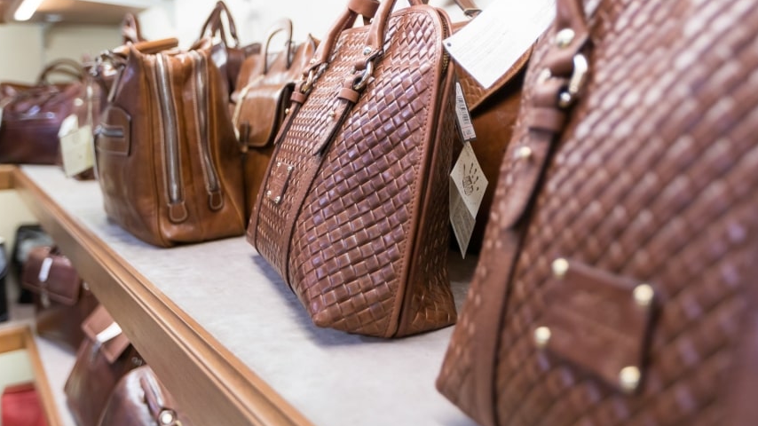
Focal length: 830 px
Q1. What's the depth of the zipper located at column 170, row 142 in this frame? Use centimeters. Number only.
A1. 106.8

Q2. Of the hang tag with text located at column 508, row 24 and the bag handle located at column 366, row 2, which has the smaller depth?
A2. hang tag with text

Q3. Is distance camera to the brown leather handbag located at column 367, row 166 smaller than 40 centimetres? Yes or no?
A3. no

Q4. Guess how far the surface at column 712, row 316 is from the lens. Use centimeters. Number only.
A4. 46.0

